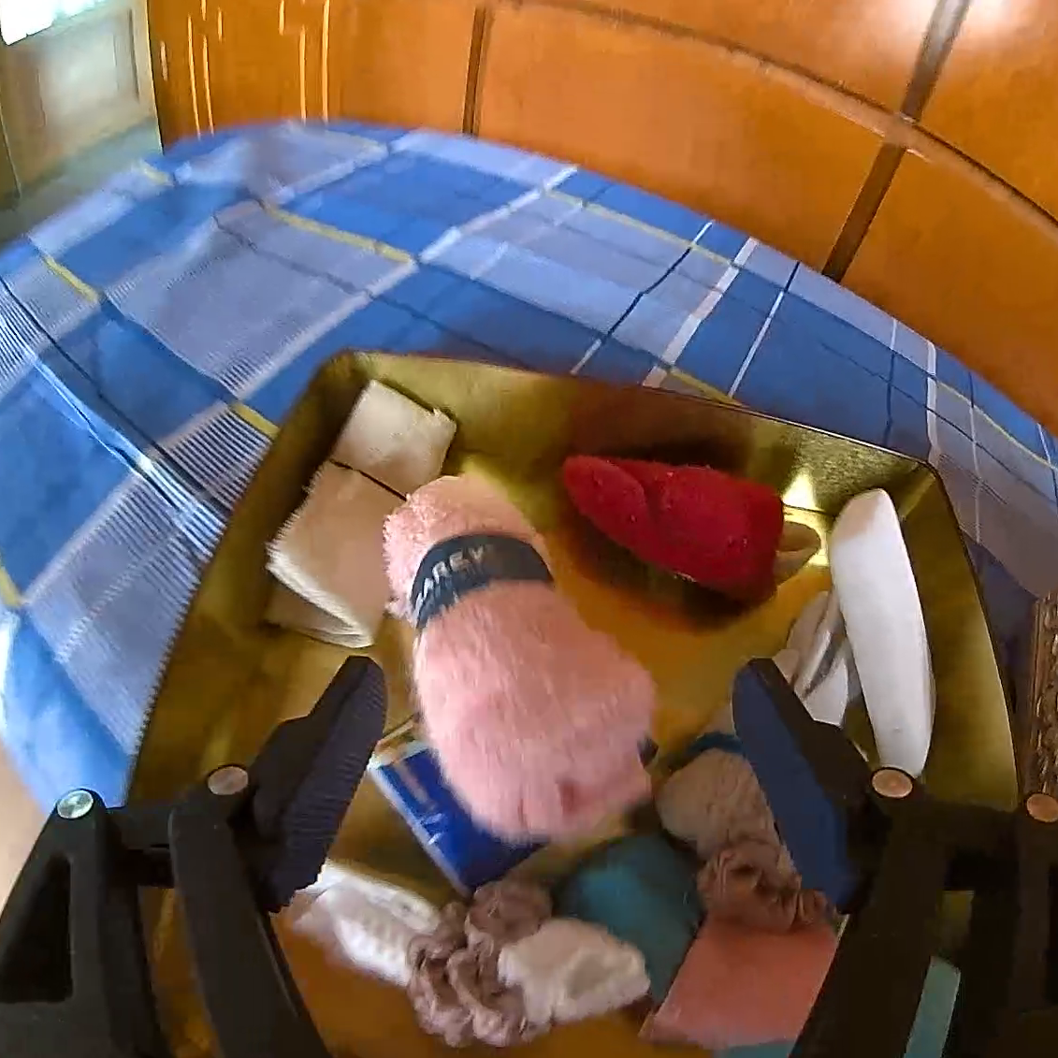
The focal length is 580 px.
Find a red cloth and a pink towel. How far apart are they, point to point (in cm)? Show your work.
Red cloth: pixel (704, 525), depth ≈ 21.0 cm
Pink towel: pixel (533, 702), depth ≈ 12.5 cm
Gap in the image plane ≈ 7.1 cm
Depth gap = 21.0 − 12.5 = 8.5 cm
Distance = √(gap in the image plane² + depth gap²) = √(7.1² + 8.5²) = 11.1 cm
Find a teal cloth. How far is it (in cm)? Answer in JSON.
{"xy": [632, 888], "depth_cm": 13.3}
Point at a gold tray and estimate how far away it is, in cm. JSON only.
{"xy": [237, 676], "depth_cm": 17.0}
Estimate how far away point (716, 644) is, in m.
0.22
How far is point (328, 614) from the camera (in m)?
0.19
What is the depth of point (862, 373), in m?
0.34
